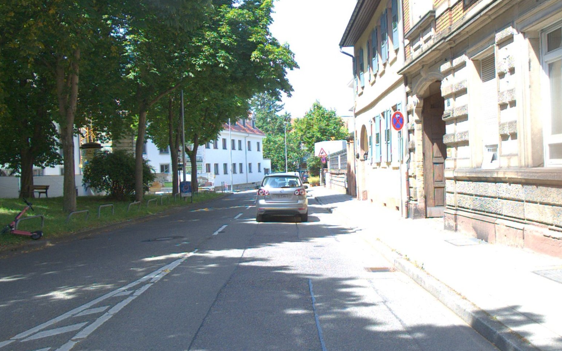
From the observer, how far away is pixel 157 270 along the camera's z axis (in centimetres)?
998

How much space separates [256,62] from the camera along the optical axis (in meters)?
29.0

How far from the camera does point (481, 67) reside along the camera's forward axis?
12218 mm

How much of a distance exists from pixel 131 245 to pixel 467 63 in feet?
29.1

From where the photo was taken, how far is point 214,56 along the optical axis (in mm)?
29479

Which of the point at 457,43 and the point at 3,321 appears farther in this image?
the point at 457,43

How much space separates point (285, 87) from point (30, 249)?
17.9m

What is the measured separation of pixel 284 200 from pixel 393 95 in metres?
5.55

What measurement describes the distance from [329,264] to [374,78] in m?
16.7

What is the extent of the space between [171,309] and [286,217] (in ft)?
39.7

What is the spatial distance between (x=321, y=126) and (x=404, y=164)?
52637mm

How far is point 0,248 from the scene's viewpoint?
582 inches

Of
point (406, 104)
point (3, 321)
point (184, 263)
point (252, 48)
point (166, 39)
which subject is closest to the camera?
point (3, 321)

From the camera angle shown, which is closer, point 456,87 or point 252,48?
point 456,87

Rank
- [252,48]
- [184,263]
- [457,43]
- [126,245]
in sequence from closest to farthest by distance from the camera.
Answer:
[184,263]
[457,43]
[126,245]
[252,48]

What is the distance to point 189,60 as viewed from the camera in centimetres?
2883

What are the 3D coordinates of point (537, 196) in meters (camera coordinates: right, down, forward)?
(4.13, 0.32, 9.34)

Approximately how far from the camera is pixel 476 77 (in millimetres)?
12256

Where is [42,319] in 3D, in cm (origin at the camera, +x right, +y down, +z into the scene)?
(-265, 153, 673)

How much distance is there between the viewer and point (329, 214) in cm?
2506

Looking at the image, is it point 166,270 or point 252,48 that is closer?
point 166,270

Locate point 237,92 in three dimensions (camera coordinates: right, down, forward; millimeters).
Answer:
(-2434, -4506, 33604)

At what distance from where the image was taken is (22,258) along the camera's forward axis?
1354 centimetres
